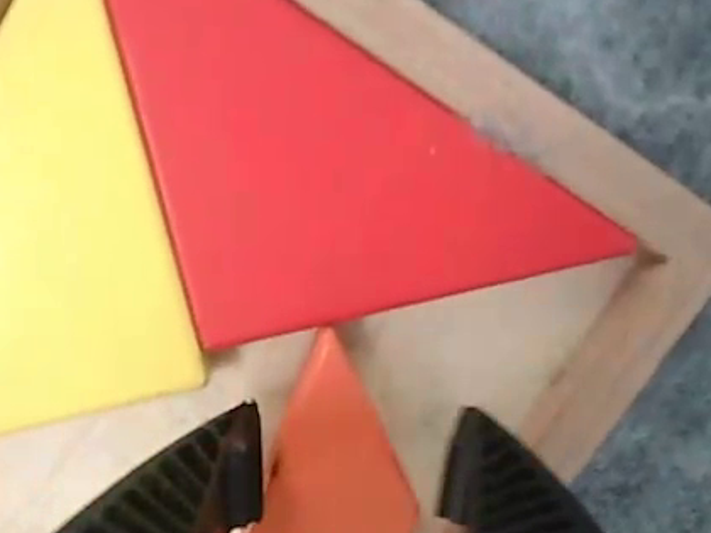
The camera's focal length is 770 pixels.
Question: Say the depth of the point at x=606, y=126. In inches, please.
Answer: That's 5.0in.

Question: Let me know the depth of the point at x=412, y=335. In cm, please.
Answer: Its depth is about 12.9cm.

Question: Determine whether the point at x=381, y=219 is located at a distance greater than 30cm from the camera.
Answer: No

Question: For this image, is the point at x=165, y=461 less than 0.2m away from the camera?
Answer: Yes

